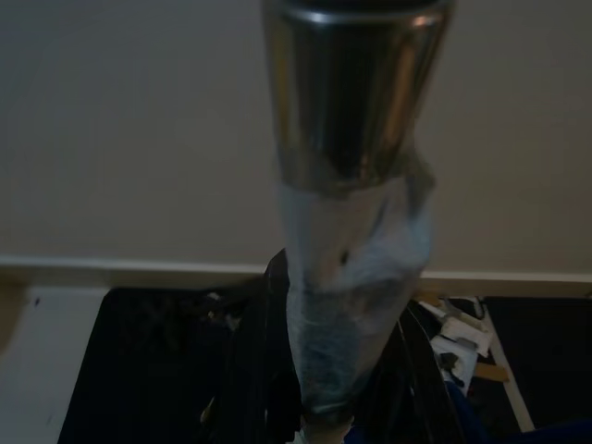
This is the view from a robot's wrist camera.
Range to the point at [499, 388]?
79.3 centimeters
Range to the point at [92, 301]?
86.0 centimeters
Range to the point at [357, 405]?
7.2 centimeters
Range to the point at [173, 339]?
80.4 centimeters
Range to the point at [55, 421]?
70.3 centimeters
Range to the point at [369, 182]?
10.9 centimeters
